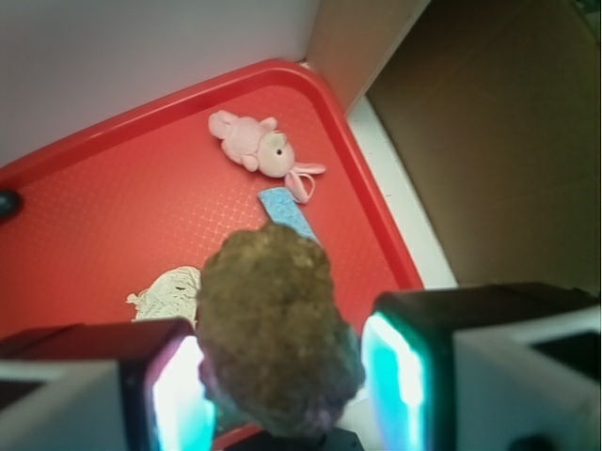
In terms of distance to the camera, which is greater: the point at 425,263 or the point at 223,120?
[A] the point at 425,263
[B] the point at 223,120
[A] the point at 425,263
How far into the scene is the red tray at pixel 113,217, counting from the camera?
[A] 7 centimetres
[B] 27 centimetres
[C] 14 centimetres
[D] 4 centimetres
[B] 27 centimetres
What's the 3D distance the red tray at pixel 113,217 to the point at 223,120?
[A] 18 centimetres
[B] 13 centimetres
[B] 13 centimetres
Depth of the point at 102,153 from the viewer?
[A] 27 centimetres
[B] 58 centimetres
[A] 27 centimetres
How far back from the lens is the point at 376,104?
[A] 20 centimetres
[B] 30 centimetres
[B] 30 centimetres
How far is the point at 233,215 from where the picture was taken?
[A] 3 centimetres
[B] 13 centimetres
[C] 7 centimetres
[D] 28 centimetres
[D] 28 centimetres
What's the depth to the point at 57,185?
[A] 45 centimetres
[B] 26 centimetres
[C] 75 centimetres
[B] 26 centimetres
